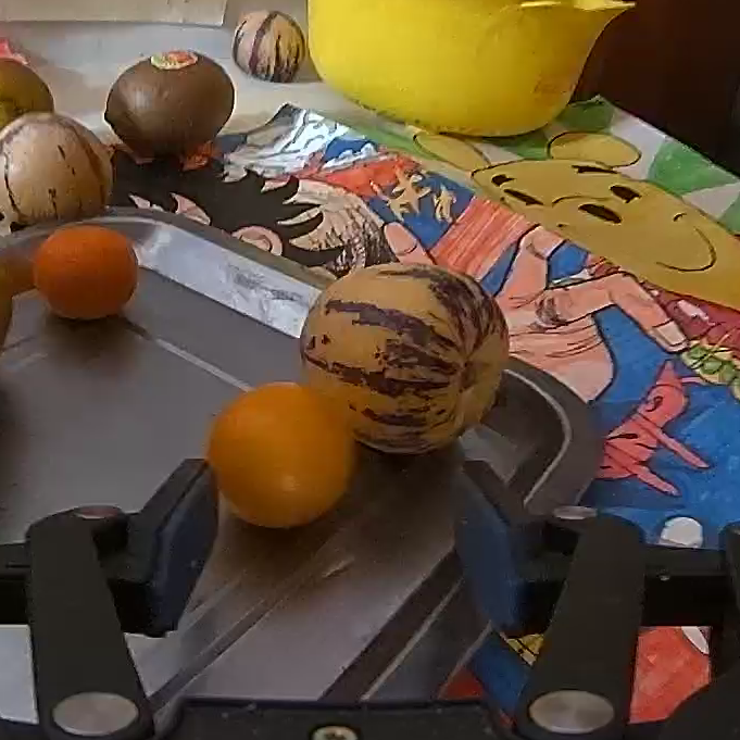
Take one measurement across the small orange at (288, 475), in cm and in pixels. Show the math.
True span ~ 3.1 cm
Edges: (259, 387), (305, 524)
Span in the image = sqrt((305 - 259)**2 + (524 - 387)**2) = 145 px
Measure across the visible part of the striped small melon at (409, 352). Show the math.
True span ~ 4.9 cm
Edges: (342, 278), (474, 423)
Span in the image = sqrt((474 - 342)**2 + (423 - 278)**2) = 196 px
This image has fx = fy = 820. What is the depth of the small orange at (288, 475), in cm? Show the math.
Distance = focal length * true span / span in the image = 820 * 3.1 / 145 = 17.5 cm
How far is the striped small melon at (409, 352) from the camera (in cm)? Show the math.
Distance = focal length * true span / span in the image = 820 * 4.9 / 196 = 20.5 cm
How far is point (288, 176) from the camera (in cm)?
38.3
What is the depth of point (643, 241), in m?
0.39
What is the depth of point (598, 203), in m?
0.43
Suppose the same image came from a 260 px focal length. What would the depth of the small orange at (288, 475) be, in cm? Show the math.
Distance = focal length * true span / span in the image = 260 * 3.1 / 145 = 5.6 cm
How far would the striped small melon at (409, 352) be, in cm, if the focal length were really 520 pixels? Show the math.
Distance = focal length * true span / span in the image = 520 * 4.9 / 196 = 13.0 cm
